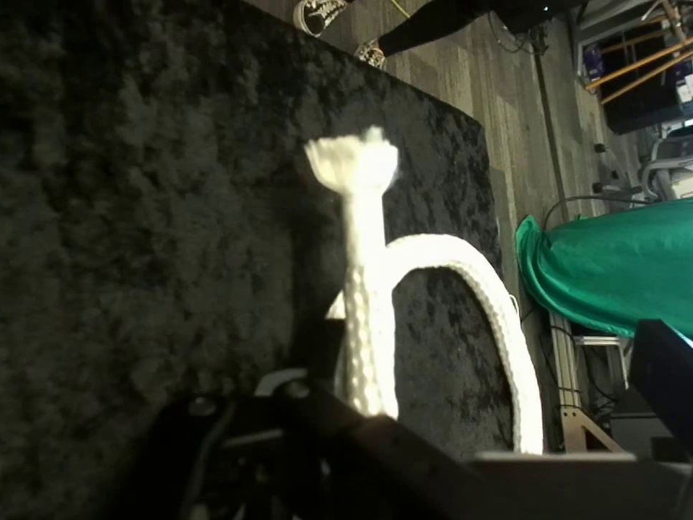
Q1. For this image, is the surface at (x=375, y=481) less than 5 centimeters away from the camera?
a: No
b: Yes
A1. a

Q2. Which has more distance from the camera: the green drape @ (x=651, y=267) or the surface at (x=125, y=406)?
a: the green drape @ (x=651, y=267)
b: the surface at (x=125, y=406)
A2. a

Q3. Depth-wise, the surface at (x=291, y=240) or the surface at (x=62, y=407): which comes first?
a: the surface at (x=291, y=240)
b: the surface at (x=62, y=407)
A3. b

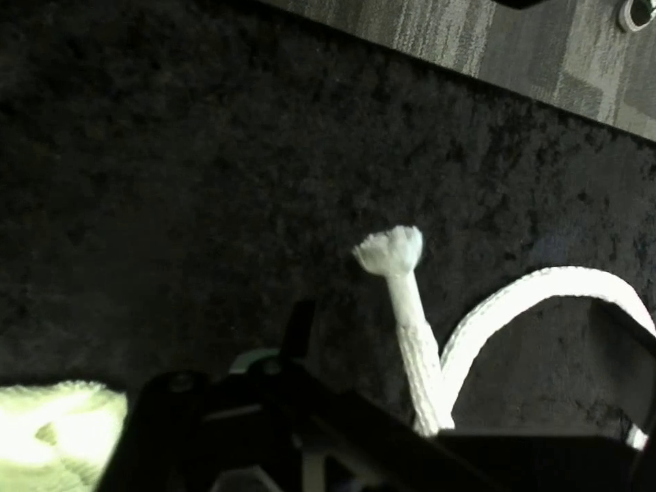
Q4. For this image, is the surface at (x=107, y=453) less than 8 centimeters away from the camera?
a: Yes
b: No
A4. b

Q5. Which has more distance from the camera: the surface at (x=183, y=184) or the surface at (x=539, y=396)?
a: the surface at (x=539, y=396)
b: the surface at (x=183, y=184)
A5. a

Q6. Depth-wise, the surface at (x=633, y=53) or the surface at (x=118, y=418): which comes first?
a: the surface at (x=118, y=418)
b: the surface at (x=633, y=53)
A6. a

